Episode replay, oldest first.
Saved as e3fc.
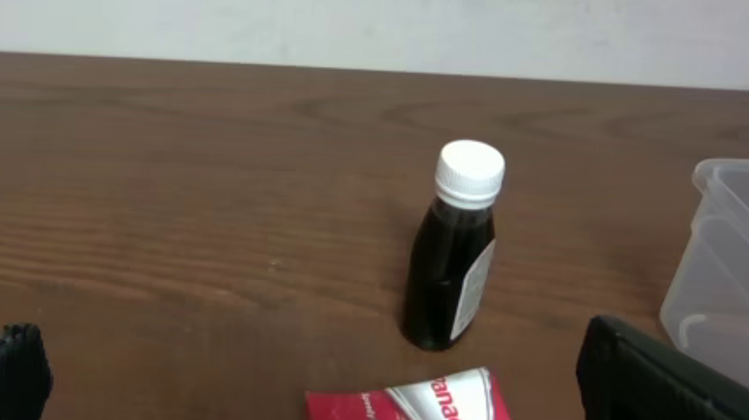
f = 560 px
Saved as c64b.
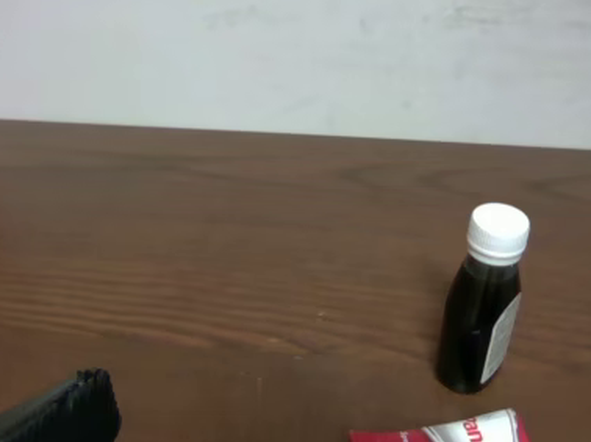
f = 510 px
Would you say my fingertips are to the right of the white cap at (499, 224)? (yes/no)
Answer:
no
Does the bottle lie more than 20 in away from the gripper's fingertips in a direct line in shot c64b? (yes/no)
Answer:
no
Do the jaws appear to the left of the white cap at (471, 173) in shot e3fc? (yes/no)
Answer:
yes
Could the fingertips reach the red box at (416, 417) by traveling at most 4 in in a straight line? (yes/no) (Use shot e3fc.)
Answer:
no
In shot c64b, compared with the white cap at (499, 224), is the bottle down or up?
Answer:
down
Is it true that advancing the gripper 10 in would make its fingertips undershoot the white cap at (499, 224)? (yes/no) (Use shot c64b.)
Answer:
no
